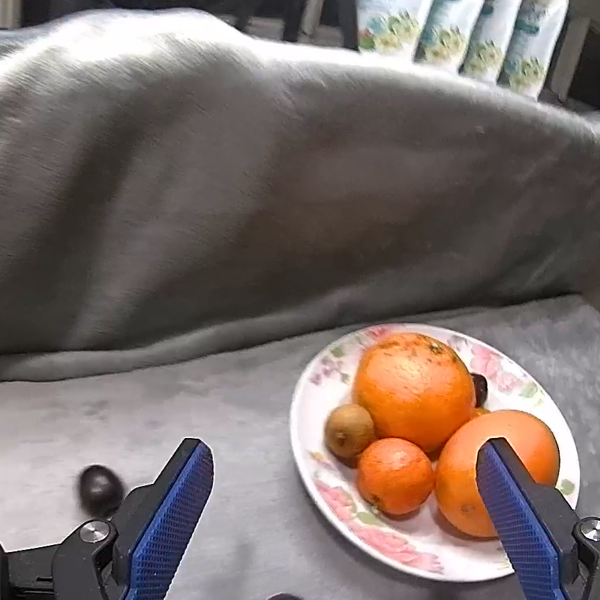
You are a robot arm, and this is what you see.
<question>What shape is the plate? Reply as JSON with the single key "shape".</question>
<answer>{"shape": "round"}</answer>
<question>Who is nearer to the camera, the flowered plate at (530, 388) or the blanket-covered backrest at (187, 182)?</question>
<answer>blanket-covered backrest</answer>
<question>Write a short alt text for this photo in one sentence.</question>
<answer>Two gripper fingers reach towards a plate of fruit on a surface draped in soft fabric.</answer>
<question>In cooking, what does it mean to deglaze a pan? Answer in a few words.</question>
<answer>Loosening browned bits with liquid</answer>
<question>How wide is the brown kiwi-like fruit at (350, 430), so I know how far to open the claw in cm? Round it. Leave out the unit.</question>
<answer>3</answer>
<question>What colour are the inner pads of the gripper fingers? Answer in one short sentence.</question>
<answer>The inner pads are blue.</answer>
